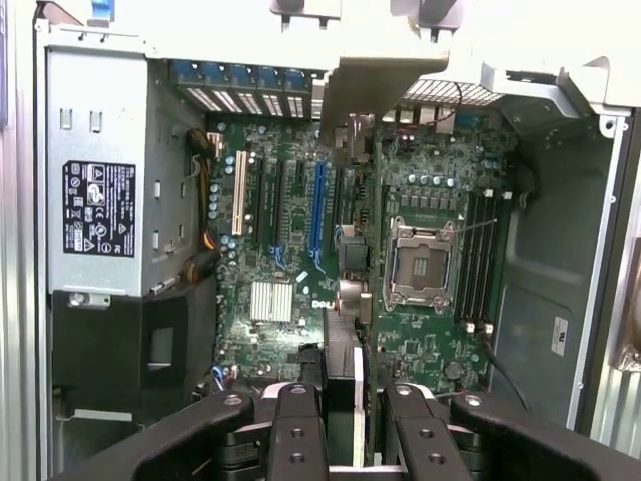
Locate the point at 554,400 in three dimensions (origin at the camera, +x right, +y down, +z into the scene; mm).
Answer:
(191, 126, 318)

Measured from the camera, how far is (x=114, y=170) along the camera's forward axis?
0.269m

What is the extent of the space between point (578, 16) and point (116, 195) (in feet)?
1.614

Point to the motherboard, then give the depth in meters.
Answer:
[421, 170], 0.416 meters

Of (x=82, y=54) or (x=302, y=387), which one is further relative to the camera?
(x=82, y=54)

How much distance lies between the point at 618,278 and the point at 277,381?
33.1 cm

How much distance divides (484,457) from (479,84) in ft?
0.783

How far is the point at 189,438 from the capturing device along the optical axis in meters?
0.092

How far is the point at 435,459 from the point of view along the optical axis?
8.2 centimetres

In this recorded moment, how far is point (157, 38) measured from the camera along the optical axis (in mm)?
258

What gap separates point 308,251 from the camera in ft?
1.373

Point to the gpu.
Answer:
(343, 350)

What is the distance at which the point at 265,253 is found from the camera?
423 mm

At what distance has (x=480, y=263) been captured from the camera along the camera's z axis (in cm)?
42.7

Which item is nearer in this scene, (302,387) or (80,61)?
(302,387)

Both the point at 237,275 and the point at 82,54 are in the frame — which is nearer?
the point at 82,54

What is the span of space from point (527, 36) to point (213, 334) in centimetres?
46.1

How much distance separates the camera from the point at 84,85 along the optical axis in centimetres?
26.2

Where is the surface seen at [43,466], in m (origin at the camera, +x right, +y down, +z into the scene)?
(-0.215, 0.172, 0.304)
